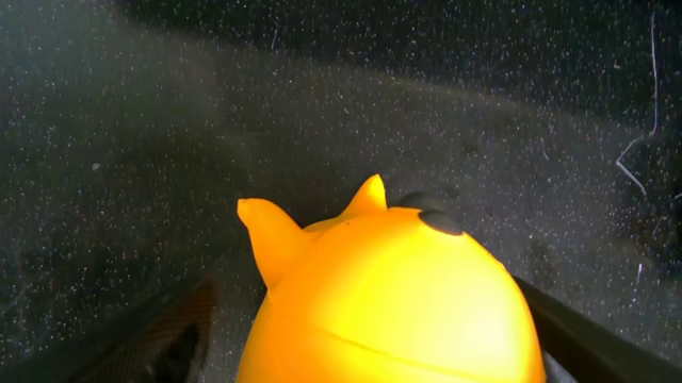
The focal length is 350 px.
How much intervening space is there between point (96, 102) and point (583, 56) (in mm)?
280

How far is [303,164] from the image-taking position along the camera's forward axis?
0.19 meters

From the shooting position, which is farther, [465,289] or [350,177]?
[350,177]

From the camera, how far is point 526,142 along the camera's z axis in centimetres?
19.4

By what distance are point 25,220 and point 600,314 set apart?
0.998ft

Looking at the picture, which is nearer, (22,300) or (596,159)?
(22,300)

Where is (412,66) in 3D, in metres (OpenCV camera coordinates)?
(0.046, -0.072, 0.198)

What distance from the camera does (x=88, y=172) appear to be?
0.18 meters

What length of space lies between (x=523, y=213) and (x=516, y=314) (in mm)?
139

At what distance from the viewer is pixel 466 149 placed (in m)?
0.19

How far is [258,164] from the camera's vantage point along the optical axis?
18.6cm

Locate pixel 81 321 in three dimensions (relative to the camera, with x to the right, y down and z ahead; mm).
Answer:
(-125, 65, 170)

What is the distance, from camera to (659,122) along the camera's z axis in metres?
0.20

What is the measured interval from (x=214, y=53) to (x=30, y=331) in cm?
17.0

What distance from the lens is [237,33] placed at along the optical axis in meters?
0.20

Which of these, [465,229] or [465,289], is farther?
[465,229]

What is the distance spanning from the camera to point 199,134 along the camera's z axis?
0.19 meters
